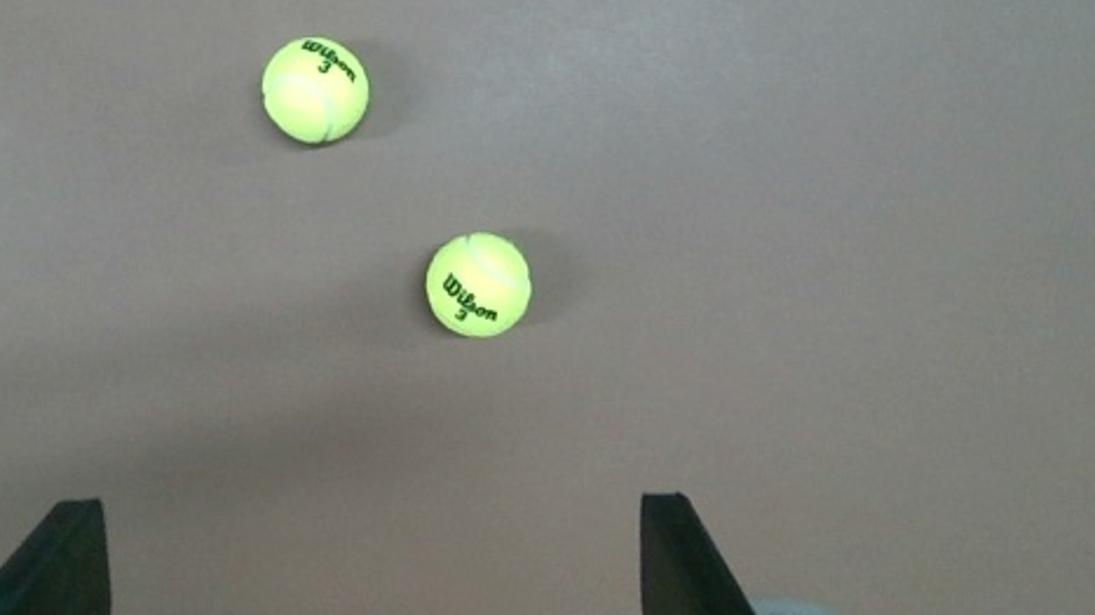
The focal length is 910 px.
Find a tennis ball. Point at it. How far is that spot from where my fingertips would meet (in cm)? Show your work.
Where the fingertips would meet: pixel (374, 513), depth ≈ 16.4 cm
Tennis ball: pixel (317, 90), depth ≈ 56.8 cm
Ahead = object depth - fingertip depth = 56.8 - 16.4 = 40.4 cm
Right of the fingertips ≈ -6.2 cm
Down from the fingertips ≈ -11.7 cm
Total distance = sqrt(ahead^2 + right^2 + down^2) = sqrt(40.4^2 + (-6.2)^2 + (-11.7)^2) = 42.5 cm
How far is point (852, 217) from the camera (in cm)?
62.0
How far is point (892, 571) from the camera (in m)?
0.625
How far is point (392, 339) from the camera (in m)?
0.632
